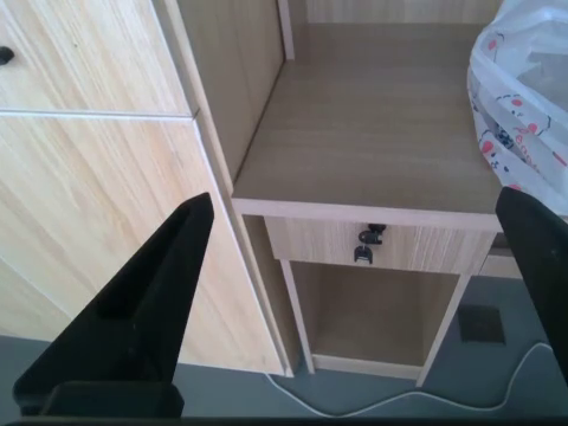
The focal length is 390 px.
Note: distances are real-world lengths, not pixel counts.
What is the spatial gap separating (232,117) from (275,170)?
0.079 metres

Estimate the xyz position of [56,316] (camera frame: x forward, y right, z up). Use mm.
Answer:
(872, -481, -222)

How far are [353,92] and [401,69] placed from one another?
3.78 inches

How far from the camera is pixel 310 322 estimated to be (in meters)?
0.824

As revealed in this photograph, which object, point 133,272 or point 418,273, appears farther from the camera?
point 418,273

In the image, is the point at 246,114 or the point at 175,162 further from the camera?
the point at 246,114

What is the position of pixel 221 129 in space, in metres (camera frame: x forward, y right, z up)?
(0.418, -0.063, 0.087)

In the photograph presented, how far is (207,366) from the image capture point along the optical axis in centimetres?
96.3

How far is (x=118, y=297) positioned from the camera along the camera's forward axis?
90mm

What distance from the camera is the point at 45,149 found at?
452mm

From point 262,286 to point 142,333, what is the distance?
1.755 ft

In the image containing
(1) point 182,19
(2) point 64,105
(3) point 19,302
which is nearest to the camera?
(1) point 182,19

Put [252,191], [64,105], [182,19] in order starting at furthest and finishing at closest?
[252,191]
[64,105]
[182,19]

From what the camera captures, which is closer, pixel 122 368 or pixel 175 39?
pixel 122 368

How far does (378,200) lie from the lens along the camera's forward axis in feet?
1.405

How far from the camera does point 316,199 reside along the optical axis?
441 mm

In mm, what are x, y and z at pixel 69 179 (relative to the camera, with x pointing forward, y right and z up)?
(483, -250, 39)

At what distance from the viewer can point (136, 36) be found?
0.317 m

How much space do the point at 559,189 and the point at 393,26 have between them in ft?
1.466

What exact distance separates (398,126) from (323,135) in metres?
0.100

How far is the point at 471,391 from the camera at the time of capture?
0.899 m

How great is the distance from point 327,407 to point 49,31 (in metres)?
0.901

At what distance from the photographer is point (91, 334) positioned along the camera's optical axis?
8.1 centimetres
